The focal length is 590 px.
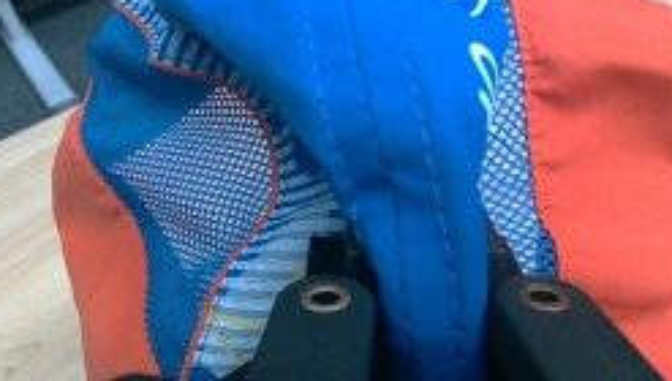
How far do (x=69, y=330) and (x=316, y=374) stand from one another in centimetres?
34.0

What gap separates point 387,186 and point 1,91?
1.671 metres

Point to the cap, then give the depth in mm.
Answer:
(409, 91), 84 mm

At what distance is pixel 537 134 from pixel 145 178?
85 millimetres

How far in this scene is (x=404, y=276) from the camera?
0.266ft

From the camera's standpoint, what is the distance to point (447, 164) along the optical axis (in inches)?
3.21

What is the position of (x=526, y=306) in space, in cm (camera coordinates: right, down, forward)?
(2.4, 1.5, 7.4)

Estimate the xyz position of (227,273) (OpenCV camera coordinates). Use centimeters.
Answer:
(-2.1, 1.6, 11.3)

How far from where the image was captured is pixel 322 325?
7.0cm

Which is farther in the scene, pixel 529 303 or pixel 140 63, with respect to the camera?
pixel 140 63

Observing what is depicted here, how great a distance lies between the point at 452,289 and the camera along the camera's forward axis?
8.0 cm

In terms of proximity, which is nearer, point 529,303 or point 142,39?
point 529,303

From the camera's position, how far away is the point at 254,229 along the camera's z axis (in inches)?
4.34

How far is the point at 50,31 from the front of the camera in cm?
167.3

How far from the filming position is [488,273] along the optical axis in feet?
0.271

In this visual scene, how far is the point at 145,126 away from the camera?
0.436 feet

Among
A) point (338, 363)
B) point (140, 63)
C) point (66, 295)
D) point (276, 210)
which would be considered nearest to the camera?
point (338, 363)

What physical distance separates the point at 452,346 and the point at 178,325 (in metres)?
0.063
